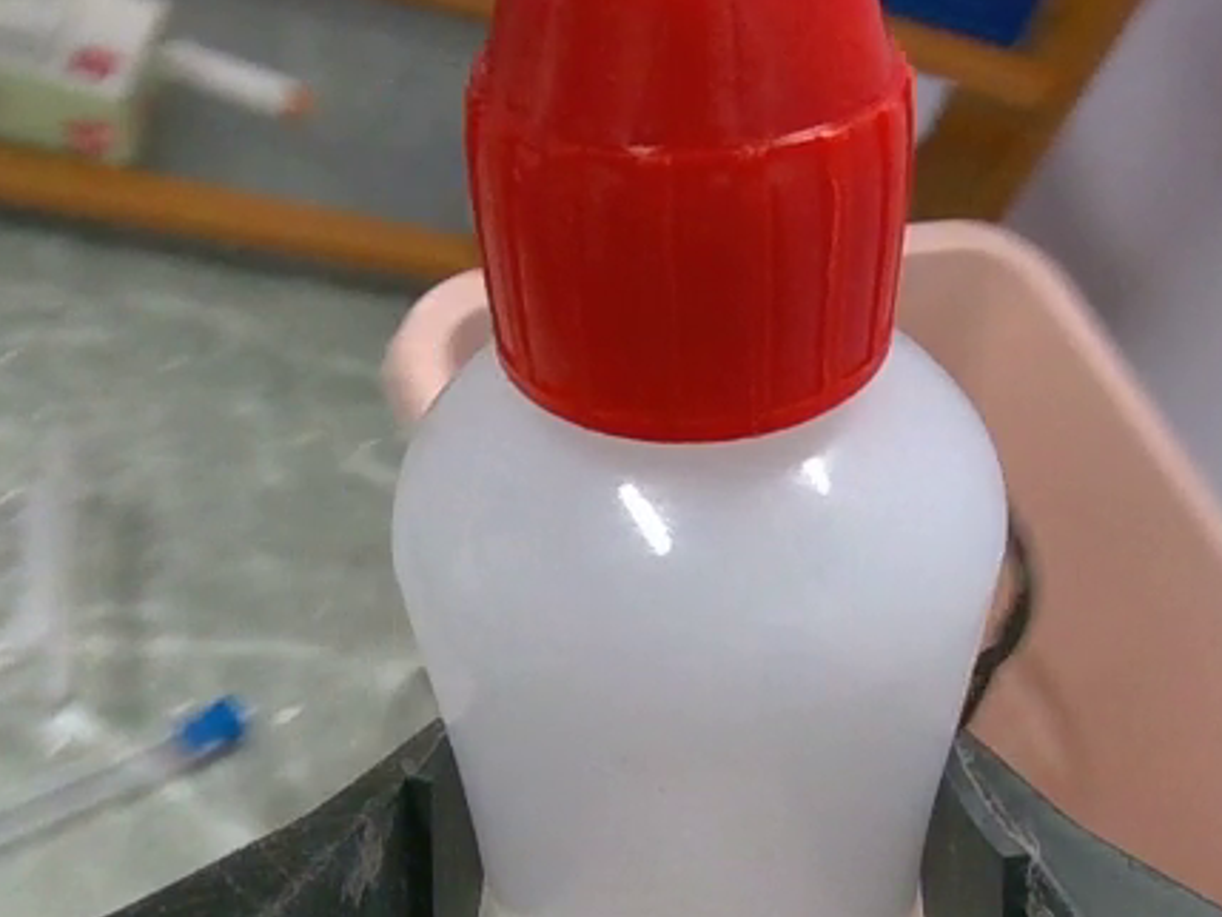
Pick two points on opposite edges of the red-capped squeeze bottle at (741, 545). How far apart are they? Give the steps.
Physical size ~ 5.4 cm
Edge pixels: (397, 545), (1001, 545)
Apparent size = 1001 - 397 = 604 px
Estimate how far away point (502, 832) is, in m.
0.124
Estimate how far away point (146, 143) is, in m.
0.458
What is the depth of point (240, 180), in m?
0.473
